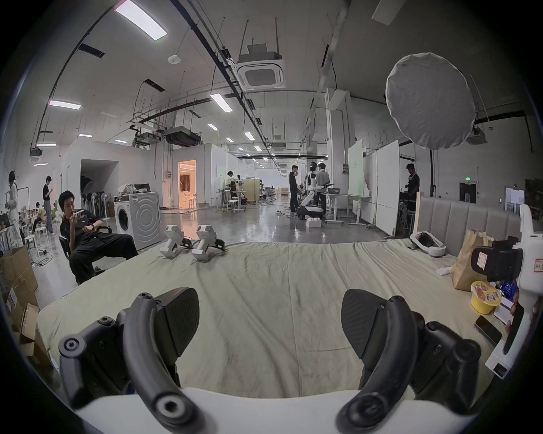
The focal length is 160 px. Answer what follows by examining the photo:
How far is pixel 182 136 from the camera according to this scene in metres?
5.481

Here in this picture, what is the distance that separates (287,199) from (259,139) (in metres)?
3.453

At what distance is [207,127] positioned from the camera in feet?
21.738

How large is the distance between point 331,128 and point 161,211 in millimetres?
7674

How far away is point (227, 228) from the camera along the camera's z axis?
3622mm

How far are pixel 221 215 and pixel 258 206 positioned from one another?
6.069ft

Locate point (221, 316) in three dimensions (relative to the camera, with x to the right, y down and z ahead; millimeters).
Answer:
(-145, 284, 394)

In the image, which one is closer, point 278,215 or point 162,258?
point 162,258

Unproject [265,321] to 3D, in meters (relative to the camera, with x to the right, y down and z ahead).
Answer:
(-0.017, 0.286, 0.383)

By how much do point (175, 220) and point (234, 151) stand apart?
4.722 metres

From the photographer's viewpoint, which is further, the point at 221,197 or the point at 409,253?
the point at 221,197

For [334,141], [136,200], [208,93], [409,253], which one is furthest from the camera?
[334,141]

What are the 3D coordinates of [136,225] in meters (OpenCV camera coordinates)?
(-1.942, 0.104, 1.776)

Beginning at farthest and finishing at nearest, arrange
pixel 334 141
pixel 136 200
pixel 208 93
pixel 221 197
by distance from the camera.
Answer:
pixel 221 197 → pixel 334 141 → pixel 208 93 → pixel 136 200

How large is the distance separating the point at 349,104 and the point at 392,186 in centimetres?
490.5

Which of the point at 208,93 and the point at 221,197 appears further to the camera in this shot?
the point at 221,197

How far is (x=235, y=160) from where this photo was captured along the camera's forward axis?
7434 mm

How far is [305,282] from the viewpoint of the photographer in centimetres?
57.9

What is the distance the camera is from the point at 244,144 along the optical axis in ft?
24.428

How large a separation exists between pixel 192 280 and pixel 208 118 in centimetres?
797.9

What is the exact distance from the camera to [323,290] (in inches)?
20.63

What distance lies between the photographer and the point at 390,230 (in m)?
2.491

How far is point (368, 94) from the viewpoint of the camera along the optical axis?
4412mm
